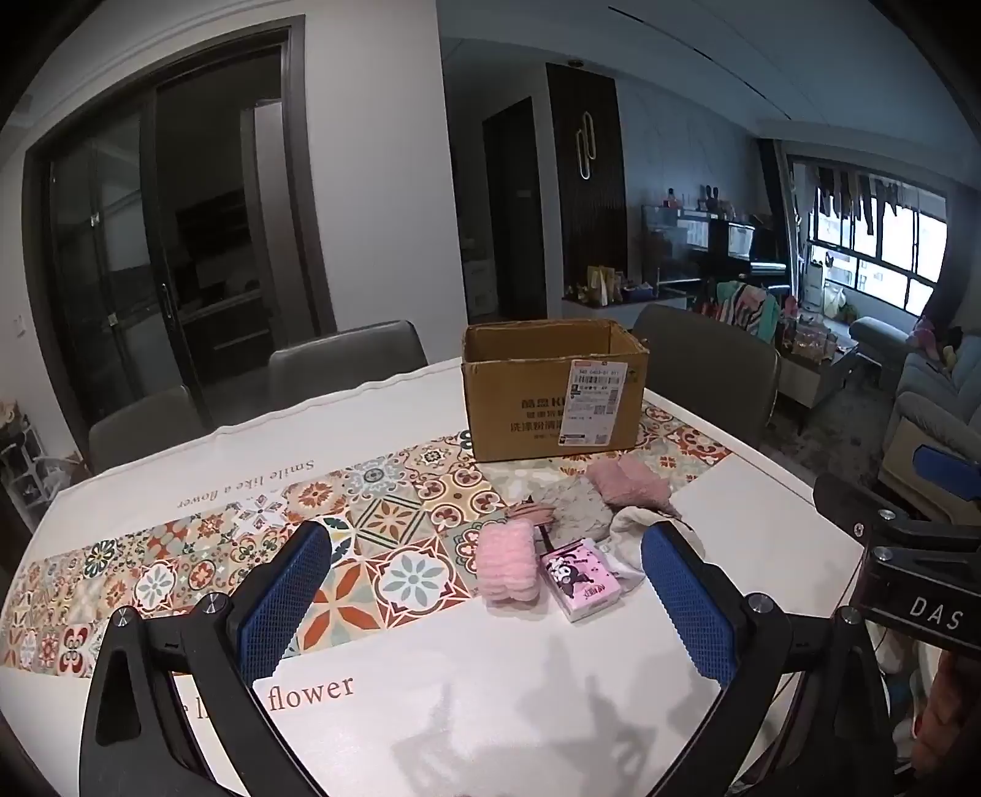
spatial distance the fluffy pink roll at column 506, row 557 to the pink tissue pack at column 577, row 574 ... 2.7 inches.
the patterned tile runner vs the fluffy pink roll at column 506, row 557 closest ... The fluffy pink roll.
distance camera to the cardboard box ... 17.0 inches.
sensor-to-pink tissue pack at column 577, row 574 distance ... 12.2 inches.
